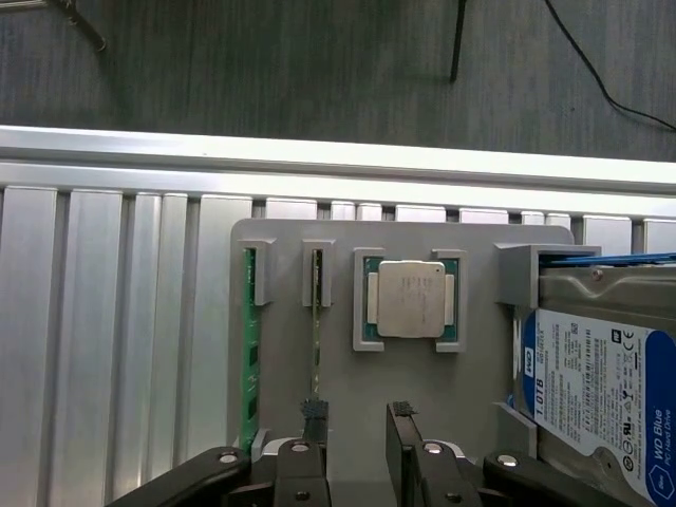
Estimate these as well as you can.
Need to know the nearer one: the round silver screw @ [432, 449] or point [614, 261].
The round silver screw @ [432, 449]
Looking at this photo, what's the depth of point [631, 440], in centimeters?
15.0 cm
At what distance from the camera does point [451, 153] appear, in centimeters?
26.1 cm
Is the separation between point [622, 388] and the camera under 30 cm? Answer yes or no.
Yes
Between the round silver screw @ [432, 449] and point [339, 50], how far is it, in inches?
46.2 in
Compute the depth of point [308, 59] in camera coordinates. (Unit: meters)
1.102 m
